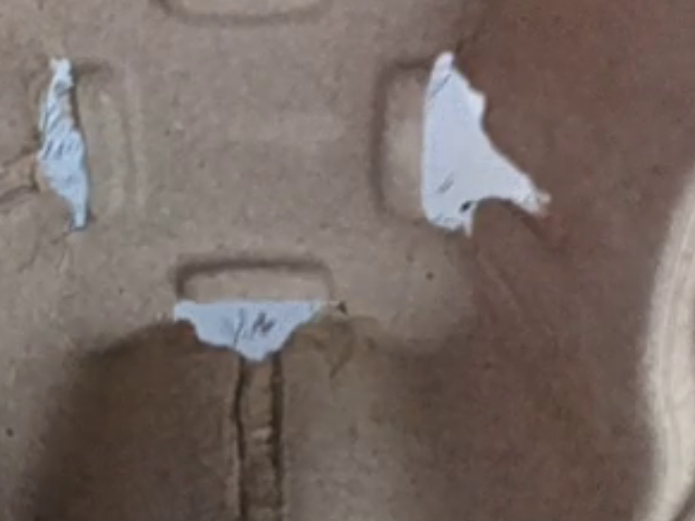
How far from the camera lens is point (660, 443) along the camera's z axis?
0.070 meters

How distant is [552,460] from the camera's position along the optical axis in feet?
0.262

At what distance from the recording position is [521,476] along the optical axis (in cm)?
8.2

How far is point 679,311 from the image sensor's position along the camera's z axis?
2.64 inches

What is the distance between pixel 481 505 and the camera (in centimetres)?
8.3

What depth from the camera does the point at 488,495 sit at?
83 millimetres
